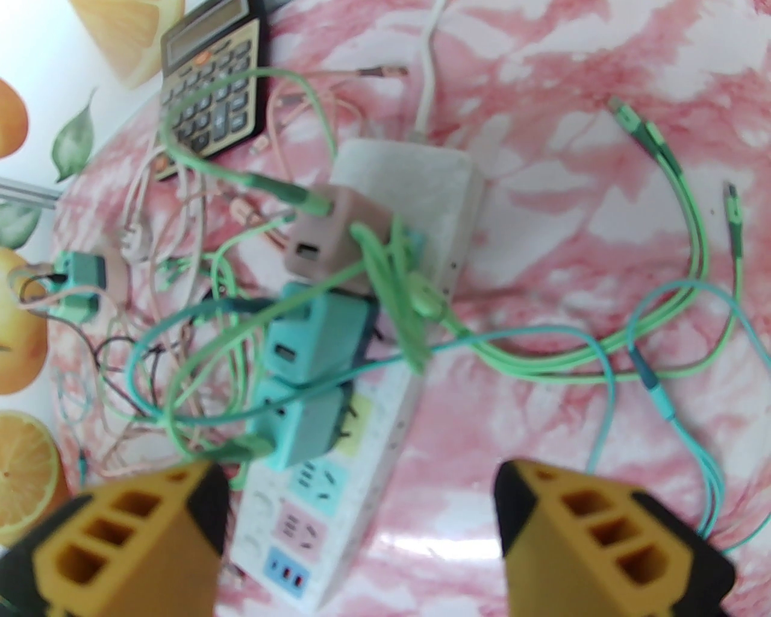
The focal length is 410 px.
| the teal plug at pixel (x=313, y=343) approach depth from the gripper tips | 7.2cm |
| the power strip at pixel (x=337, y=530) approach depth from the gripper tips | 5.3cm |
| gripper aim correction toward the power strip at pixel (x=337, y=530) | 1.5cm to the left / 12.1cm down |
| the teal plug at pixel (x=313, y=343) lateral offset from jaws | 2.1cm to the left |
